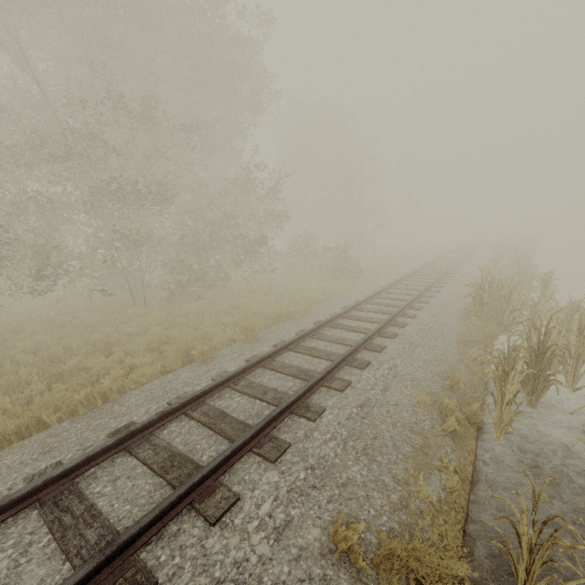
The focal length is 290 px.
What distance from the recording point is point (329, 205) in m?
33.4

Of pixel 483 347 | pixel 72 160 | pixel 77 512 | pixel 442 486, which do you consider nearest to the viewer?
pixel 77 512

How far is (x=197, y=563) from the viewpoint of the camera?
2.74 metres

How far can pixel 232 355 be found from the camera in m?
7.61

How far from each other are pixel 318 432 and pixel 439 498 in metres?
1.70

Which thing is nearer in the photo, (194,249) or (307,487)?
(307,487)

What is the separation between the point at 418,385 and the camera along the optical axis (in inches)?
219

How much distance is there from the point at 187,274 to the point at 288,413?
11.1 m

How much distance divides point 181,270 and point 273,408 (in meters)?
11.4

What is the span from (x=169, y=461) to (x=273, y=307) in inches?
272

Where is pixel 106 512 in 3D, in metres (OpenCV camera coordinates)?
(-2.09, 2.47, 3.29)

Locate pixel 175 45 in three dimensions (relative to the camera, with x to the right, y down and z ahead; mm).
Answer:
(-5757, -12118, 14336)

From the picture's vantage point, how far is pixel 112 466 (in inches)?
155

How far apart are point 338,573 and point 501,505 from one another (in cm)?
270

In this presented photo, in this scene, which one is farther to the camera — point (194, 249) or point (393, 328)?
point (194, 249)

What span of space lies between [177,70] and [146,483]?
17.1 meters

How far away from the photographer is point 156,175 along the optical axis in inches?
479

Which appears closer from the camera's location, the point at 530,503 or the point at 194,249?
the point at 530,503

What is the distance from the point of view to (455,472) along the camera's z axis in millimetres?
4246

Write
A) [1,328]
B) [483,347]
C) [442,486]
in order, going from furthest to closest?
[1,328] → [483,347] → [442,486]

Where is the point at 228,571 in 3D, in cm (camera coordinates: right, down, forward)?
(-60, 259, 272)

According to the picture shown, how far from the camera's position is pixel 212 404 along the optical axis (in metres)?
5.22

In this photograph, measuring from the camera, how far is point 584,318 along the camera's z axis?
7832 millimetres
